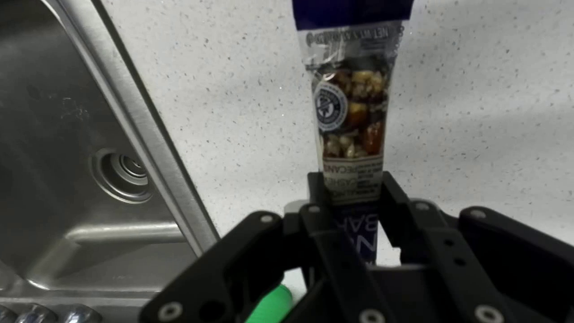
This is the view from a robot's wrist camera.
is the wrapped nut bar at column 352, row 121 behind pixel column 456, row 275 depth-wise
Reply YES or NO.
YES.
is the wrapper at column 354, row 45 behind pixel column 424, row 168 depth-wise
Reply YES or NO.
NO.
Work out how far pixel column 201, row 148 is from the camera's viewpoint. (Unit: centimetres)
Roughly 32.3 cm.
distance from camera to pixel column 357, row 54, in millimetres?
Roughly 120 mm.
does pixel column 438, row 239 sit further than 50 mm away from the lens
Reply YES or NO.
YES.
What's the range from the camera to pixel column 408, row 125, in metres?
Roughly 0.273 m.
